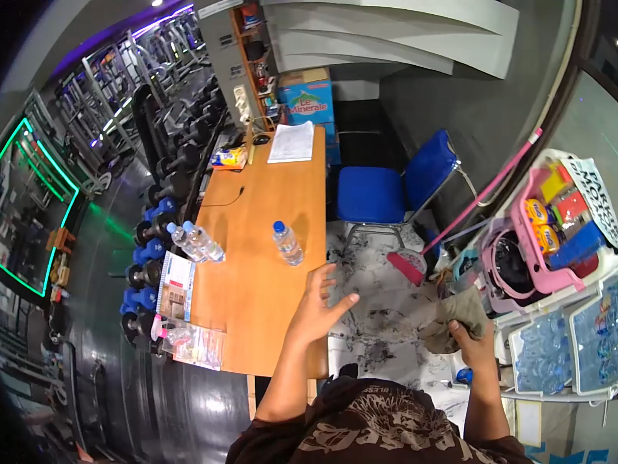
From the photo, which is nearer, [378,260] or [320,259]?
[320,259]

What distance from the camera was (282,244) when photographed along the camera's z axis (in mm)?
724

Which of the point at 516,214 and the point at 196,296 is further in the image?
the point at 196,296

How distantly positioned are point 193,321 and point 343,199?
1046mm

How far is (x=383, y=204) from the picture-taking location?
1.318 meters

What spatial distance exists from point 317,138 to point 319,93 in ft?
1.849

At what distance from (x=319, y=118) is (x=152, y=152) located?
1.351 meters

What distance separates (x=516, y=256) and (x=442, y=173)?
53.3 cm

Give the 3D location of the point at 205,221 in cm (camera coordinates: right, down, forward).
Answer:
(-49.4, -5.1, 105.5)

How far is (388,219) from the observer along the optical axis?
4.139 ft

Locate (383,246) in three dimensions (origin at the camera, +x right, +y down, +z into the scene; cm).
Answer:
(55.9, 10.6, 173.2)

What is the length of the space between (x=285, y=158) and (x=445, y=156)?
81.9cm

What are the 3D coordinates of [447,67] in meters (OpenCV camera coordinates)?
(0.783, -0.989, 0.979)

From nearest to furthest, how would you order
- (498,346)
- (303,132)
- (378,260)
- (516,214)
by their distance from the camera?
(516,214), (498,346), (303,132), (378,260)

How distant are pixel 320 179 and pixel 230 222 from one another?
17.71 inches

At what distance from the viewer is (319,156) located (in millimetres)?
1148

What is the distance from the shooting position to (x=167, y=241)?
945 millimetres

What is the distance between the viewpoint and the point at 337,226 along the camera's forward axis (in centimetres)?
210.0

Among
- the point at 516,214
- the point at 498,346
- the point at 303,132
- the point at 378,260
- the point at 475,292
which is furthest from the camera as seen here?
the point at 378,260

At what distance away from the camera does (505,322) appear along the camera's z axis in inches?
25.90

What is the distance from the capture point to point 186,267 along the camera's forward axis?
880mm

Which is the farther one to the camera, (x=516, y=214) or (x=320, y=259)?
(x=320, y=259)

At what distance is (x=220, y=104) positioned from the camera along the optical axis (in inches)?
62.29
